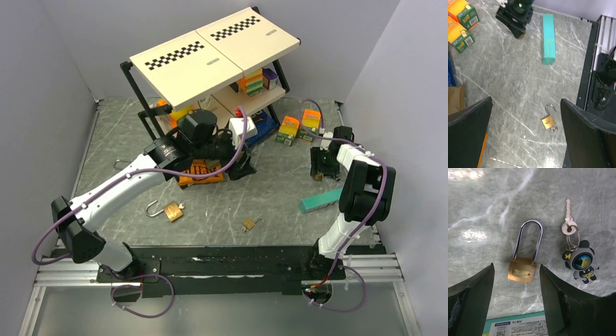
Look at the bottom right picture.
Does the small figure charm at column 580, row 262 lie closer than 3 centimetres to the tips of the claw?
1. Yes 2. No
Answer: 2.
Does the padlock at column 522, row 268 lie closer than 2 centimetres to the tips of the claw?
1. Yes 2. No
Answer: 1.
